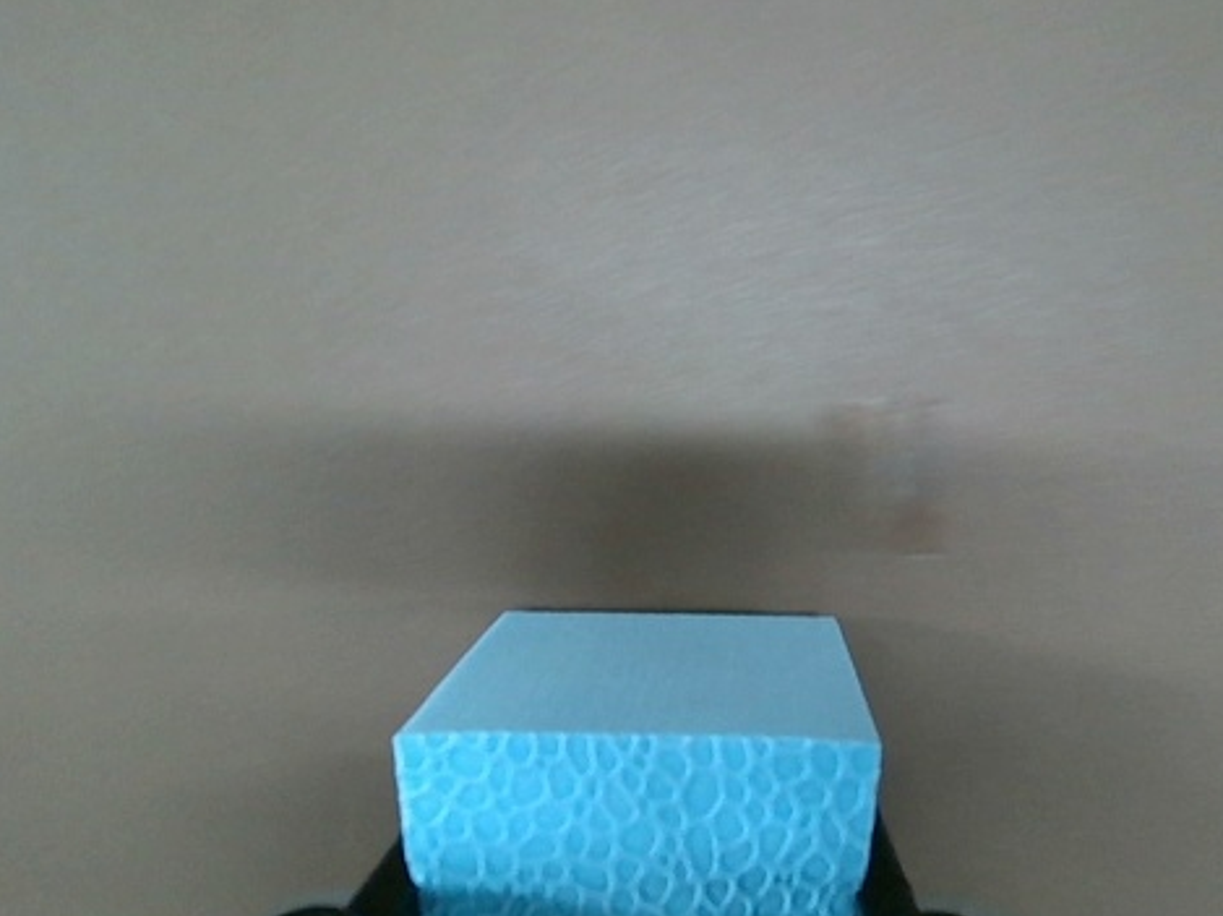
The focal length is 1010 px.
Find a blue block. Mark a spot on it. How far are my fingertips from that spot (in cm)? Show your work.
Where the fingertips would meet: pixel (651, 837), depth: about 16.4 cm
Blue block: pixel (640, 789), depth: about 12.8 cm
Ahead = object depth - fingertip depth = 12.8 - 16.4 = -3.6 cm
Right of the fingertips: about 0.1 cm
Down from the fingertips: about -2.0 cm
Total distance = sqrt(ahead^2 + right^2 + down^2) = sqrt((-3.6)^2 + 0.1^2 + (-2.0)^2) = 4.1 cm
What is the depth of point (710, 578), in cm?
19.6
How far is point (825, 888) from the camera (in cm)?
13.0
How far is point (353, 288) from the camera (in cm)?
19.2
